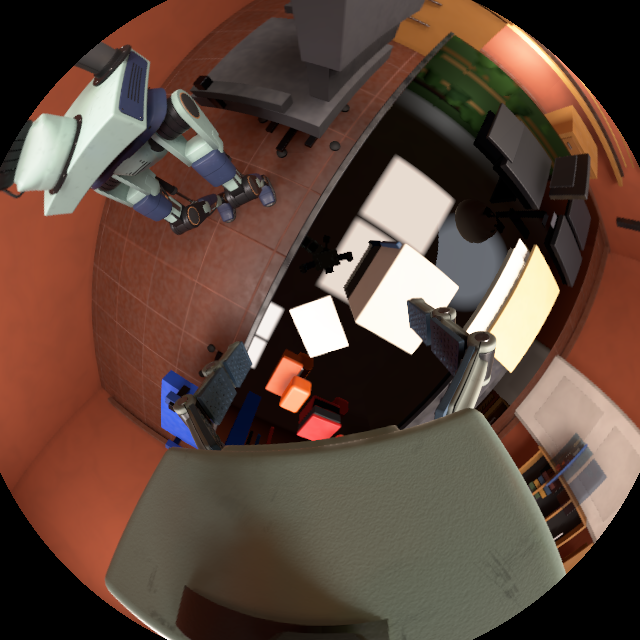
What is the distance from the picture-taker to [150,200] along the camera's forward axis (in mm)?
423

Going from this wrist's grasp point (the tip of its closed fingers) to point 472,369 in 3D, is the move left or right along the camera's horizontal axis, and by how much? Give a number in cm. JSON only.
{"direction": "right", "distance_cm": 6.0}

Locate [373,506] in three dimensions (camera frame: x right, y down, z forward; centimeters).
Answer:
(0.9, 3.2, 2.6)

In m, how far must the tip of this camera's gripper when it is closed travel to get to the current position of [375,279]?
0.190

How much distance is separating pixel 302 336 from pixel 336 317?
0.277ft

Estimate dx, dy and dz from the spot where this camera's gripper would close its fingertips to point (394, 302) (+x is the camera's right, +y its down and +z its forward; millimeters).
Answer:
(107, -38, 134)

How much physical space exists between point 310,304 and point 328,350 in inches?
4.42

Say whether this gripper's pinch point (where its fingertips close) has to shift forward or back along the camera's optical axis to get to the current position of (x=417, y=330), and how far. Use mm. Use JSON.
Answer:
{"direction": "back", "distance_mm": 24}

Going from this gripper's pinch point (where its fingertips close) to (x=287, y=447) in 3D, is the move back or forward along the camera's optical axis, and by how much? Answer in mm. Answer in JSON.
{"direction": "back", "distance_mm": 119}

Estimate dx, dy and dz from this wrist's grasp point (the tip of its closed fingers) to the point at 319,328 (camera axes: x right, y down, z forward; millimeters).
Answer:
(-5, 6, 280)

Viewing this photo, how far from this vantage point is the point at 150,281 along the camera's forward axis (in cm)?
120.7

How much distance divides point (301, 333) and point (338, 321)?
0.083m

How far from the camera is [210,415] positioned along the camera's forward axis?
111mm

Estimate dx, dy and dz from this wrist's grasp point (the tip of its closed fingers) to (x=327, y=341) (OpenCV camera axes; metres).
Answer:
(0.012, 0.035, 0.291)

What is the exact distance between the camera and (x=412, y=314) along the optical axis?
15.2 cm

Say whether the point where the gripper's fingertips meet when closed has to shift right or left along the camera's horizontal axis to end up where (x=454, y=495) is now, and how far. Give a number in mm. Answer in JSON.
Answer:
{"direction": "right", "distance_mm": 19}

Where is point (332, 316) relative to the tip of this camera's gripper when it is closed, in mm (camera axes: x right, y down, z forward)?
(22, -19, 269)

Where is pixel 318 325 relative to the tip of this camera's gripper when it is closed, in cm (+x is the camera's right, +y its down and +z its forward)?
(-0.7, 0.0, 27.8)

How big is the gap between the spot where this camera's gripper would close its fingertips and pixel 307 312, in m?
0.271

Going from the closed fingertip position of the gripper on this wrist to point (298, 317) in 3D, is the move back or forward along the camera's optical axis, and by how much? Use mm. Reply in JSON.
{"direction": "forward", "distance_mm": 272}
